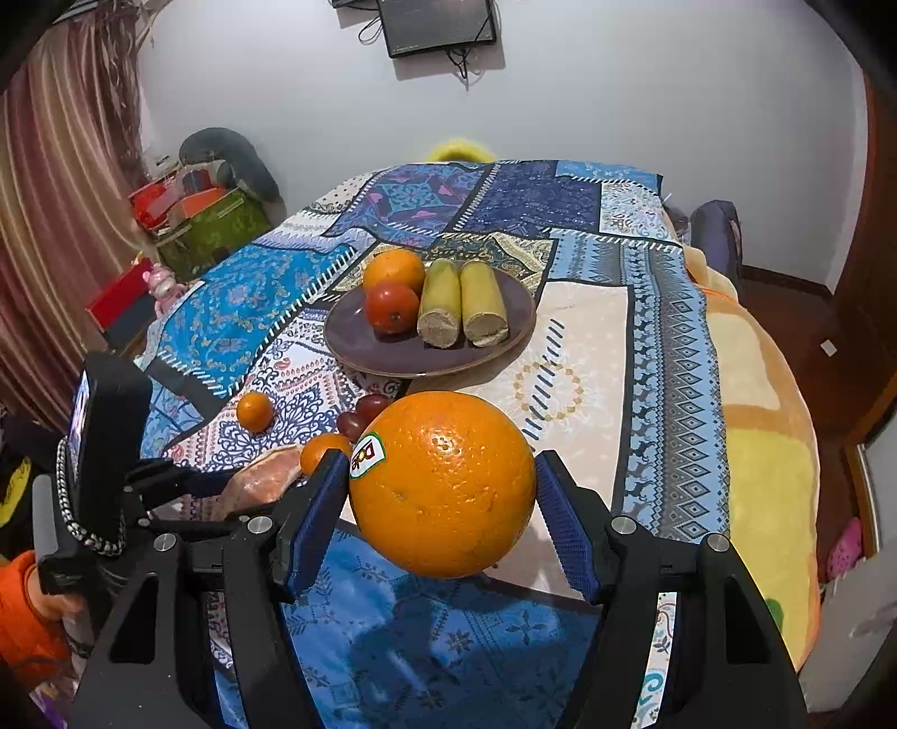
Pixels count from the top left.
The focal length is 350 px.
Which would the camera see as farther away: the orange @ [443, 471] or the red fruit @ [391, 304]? The red fruit, I'd say.
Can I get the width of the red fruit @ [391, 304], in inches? The red fruit @ [391, 304]: about 1.8 inches.
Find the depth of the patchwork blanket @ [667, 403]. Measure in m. 0.219 metres, roughly.
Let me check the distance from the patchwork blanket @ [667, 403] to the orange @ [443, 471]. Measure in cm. ~21.1 centimetres
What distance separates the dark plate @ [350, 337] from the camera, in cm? Approximately 30.6 centimetres.
